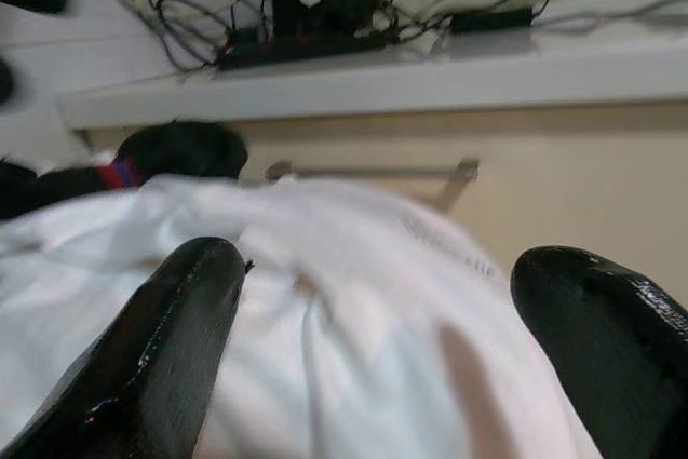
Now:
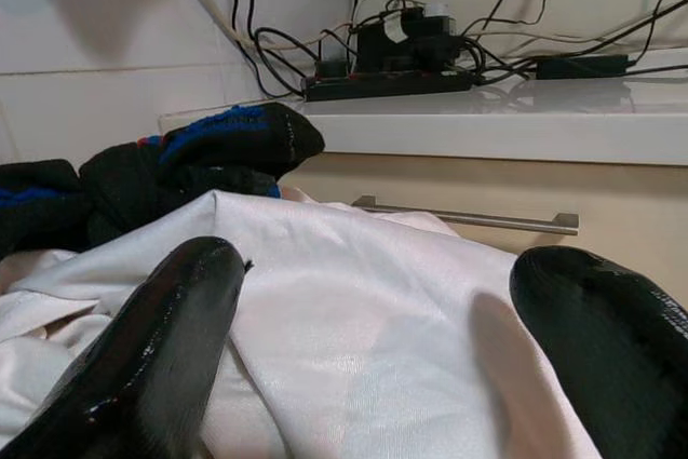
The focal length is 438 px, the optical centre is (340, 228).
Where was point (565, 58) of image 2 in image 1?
[476, 14]
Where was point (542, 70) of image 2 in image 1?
[455, 26]
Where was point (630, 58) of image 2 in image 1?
[534, 11]
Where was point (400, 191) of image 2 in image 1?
[314, 153]
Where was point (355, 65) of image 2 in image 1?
[272, 31]
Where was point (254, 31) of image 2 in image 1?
[155, 1]
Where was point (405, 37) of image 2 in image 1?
[317, 0]
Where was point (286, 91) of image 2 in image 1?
[199, 63]
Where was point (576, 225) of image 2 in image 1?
[476, 169]
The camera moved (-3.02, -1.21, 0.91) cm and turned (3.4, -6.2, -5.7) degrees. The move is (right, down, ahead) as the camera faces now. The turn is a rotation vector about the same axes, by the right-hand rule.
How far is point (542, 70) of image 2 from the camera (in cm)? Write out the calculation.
Same point in image 1: (455, 26)
Lens distortion: small
With the camera's turn undone = (455, 26) rotated by (-3.4, 6.2, 5.7) degrees = (522, 65)
Parallax in x = 522 - 542 = -20 px
Pixels from centre = 522 - 340 = 182 px
Depth = (focal length * move right - pixels from centre * move ahead) / parallax = (438 * (-3.02) - 182 * 0.91) / (-20) = (-1322.76 - 165.62) / (-20) = -1488.38 / (-20) = 74.4 cm
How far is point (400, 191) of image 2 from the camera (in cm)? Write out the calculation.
Same point in image 1: (314, 153)
Lens distortion: small
With the camera's turn undone = (314, 153) rotated by (-3.4, 6.2, 5.7) degrees = (368, 180)
Parallax in x = 368 - 400 = -32 px
Pixels from centre = 368 - 340 = 28 px
Depth = (focal length * move right - pixels from centre * move ahead) / parallax = (438 * (-3.02) - 28 * 0.91) / (-32) = (-1322.76 - 25.48) / (-32) = -1348.24 / (-32) = 42.1 cm
